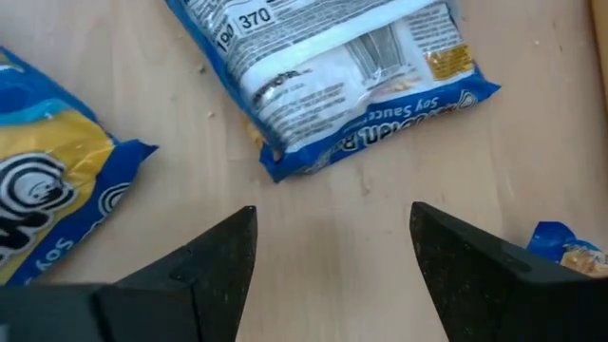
[request] To approach the blue packet at (x=336, y=77) from the side facing the yellow-and-blue noodle packet at (x=68, y=167), do I come in from the right or left, in the camera view?
A: right B: left
[reply] B
[request] A curtain is lowered over the photo from its top edge. Which of the blue packet at (x=336, y=77) or the yellow-and-blue noodle packet at (x=68, y=167) gets covered first?
A: the blue packet B: the yellow-and-blue noodle packet
[reply] A
[request] If the blue packet at (x=336, y=77) started tipping sideways toward the yellow-and-blue noodle packet at (x=68, y=167), which side of the blue packet at (x=336, y=77), left or right as the camera sees it, would need a brace?
A: left B: right
[reply] A
